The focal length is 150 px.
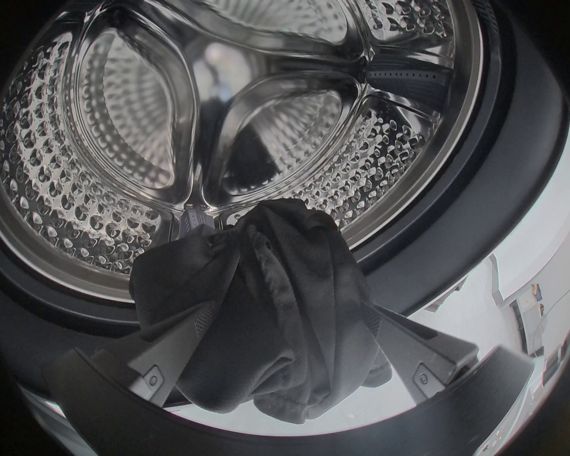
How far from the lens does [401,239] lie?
0.115m

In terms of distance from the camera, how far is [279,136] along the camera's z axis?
0.261 m

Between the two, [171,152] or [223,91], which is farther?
[171,152]

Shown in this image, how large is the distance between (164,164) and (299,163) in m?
0.268

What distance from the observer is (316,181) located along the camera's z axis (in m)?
0.309

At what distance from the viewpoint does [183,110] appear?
15.4 centimetres

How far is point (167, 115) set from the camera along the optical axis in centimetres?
15.3

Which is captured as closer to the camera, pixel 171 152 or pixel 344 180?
pixel 171 152

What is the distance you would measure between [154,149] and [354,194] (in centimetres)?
34.4

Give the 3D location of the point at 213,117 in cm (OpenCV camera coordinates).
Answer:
(-10.0, -15.4, 17.5)

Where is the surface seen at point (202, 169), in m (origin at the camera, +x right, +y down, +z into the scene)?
(-0.144, -0.102, 0.242)

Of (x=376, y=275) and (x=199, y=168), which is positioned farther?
(x=199, y=168)

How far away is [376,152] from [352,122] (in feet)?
0.301

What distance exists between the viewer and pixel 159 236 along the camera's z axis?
0.225 metres

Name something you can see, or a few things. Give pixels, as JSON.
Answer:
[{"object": "door seal", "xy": [463, 196]}, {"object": "drum", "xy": [137, 119]}, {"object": "black garment", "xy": [267, 338]}]

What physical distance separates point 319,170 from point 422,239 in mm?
248

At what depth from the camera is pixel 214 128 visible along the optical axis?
0.188 metres

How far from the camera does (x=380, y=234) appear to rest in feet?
0.418
